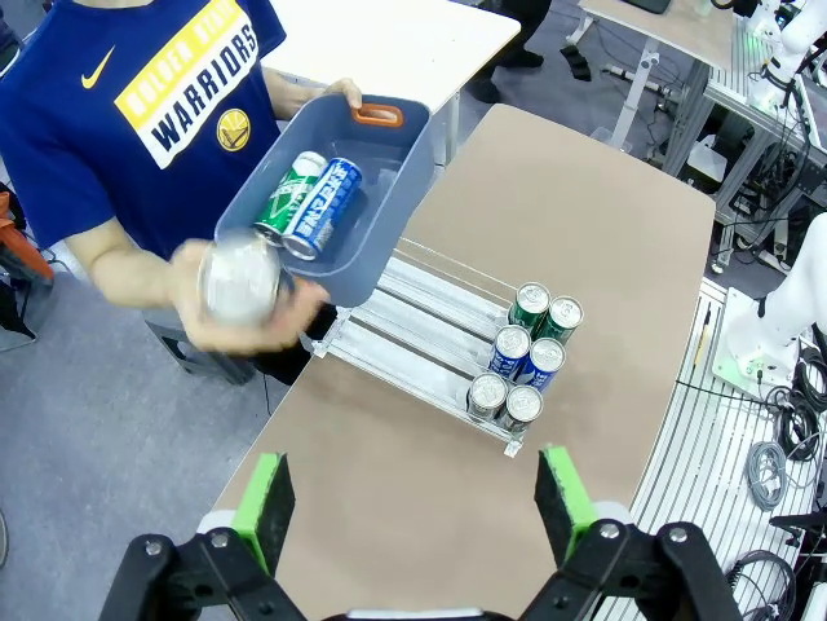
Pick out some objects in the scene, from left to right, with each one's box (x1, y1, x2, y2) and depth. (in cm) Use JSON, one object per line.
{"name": "green can", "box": [253, 151, 327, 246], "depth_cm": 55.9}
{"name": "white table", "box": [262, 0, 519, 163], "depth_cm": 117.8}
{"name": "blue can", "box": [282, 158, 362, 260], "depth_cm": 55.0}
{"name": "white metal rack", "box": [315, 259, 530, 457], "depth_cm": 80.1}
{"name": "blue can", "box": [488, 326, 531, 379], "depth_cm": 64.2}
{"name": "green can", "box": [508, 282, 552, 332], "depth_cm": 66.8}
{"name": "blue can", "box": [514, 338, 566, 392], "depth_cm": 63.3}
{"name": "green can", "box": [536, 296, 584, 344], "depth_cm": 66.0}

